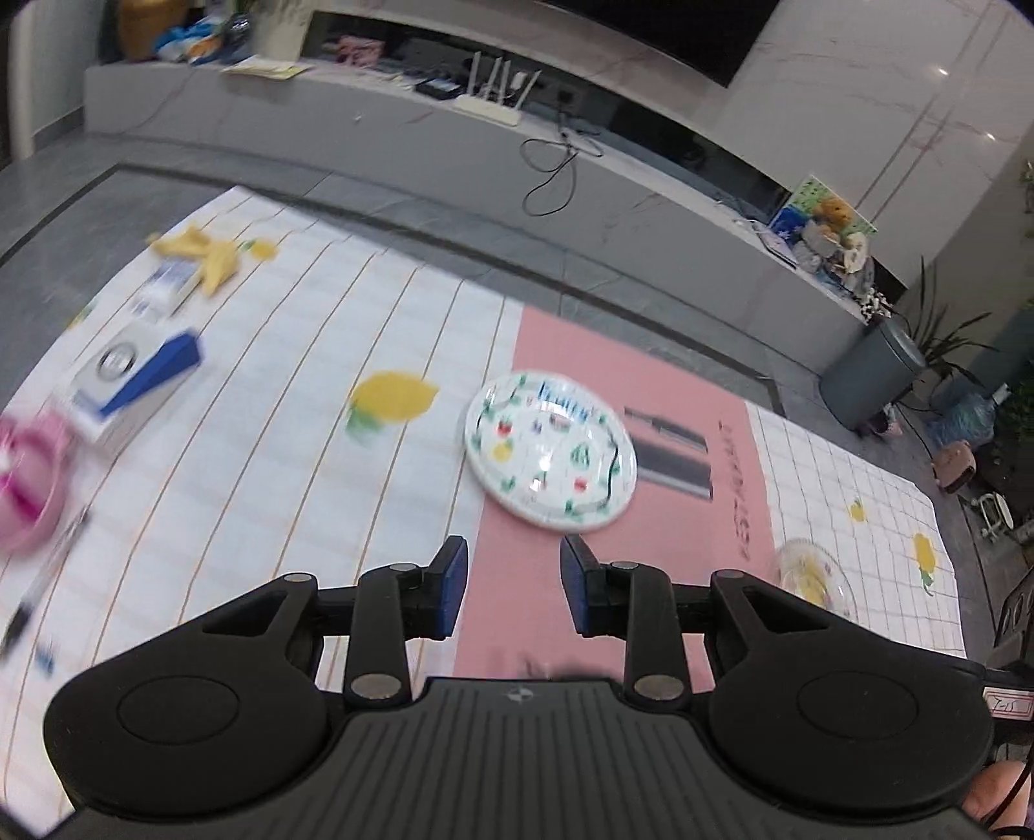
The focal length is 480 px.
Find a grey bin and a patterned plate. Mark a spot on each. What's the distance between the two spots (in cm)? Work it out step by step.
Grey bin: pixel (885, 362), depth ≈ 125.6 cm
Patterned plate: pixel (547, 447), depth ≈ 38.4 cm
Offset across the image ≈ 123.0 cm
Depth offset = 125.6 − 38.4 = 87.2 cm
Distance = √(offset across the image² + depth offset²) = √(123.0² + 87.2²) = 150.8 cm
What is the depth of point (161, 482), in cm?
25.7
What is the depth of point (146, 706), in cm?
4.3
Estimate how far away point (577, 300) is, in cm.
126.4
